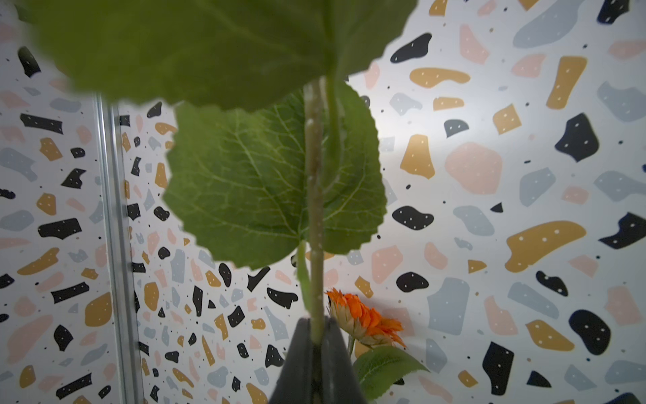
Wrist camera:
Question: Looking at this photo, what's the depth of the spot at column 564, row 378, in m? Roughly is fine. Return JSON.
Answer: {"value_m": 0.25}

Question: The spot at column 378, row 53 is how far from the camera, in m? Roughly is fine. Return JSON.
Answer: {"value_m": 0.07}

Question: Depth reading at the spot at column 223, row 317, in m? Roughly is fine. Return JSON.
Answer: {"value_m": 0.44}

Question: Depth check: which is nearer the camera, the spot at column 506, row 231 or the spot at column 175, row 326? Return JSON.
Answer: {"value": "spot at column 506, row 231"}

